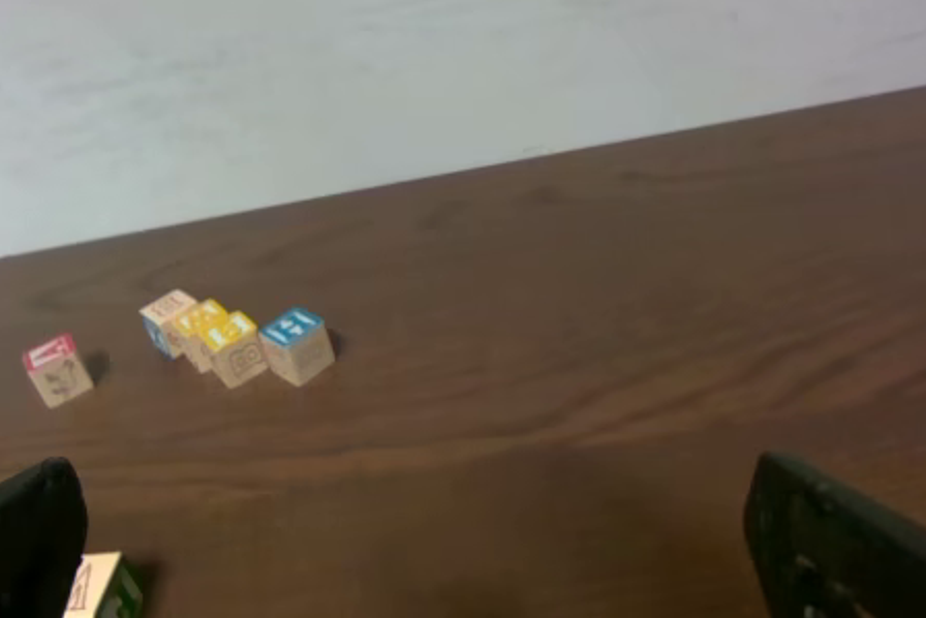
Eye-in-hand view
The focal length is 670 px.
fingertip distance (the green-faced cube at column 106, row 600) = 22.4 cm
